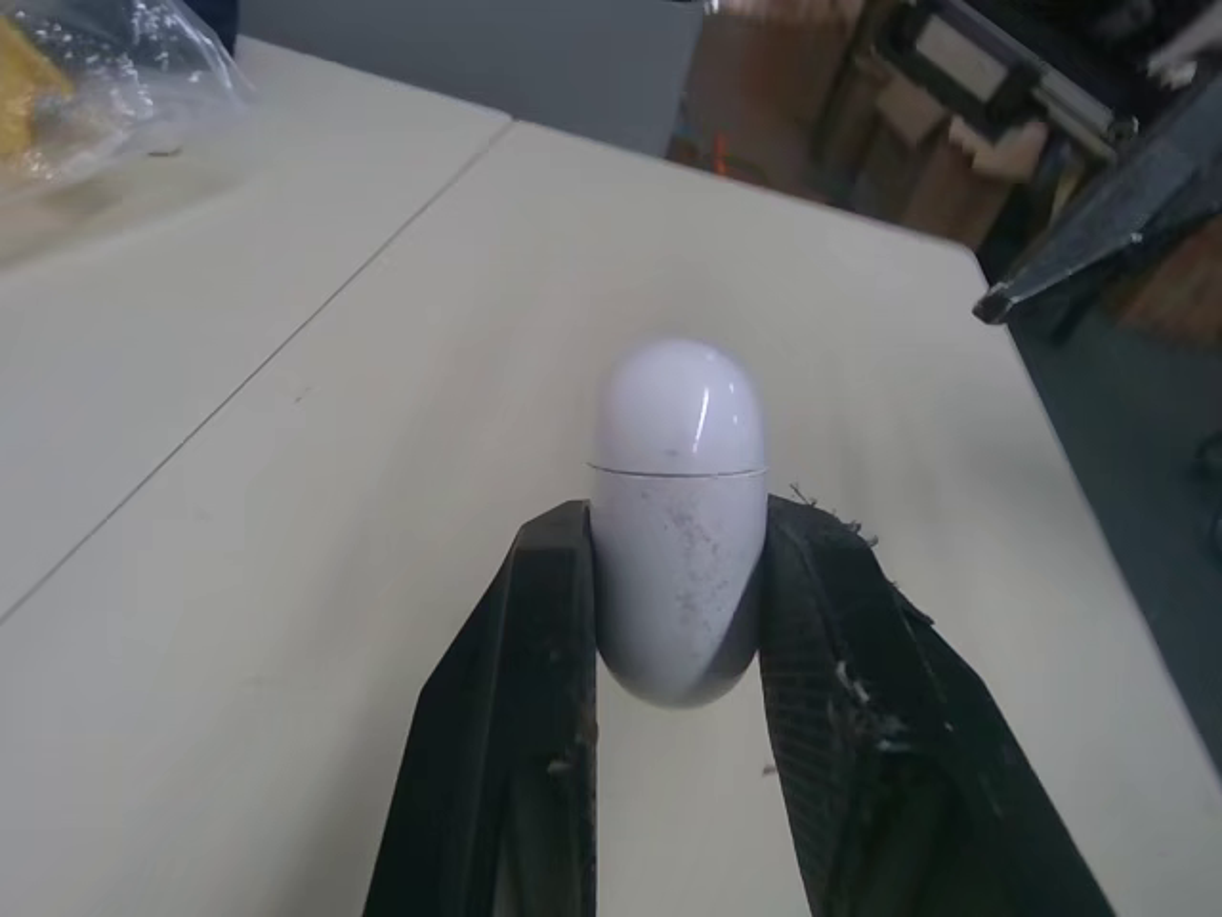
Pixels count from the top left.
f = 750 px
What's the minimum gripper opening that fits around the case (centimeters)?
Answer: 1.9 centimetres
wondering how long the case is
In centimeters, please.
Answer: 4.0 centimetres
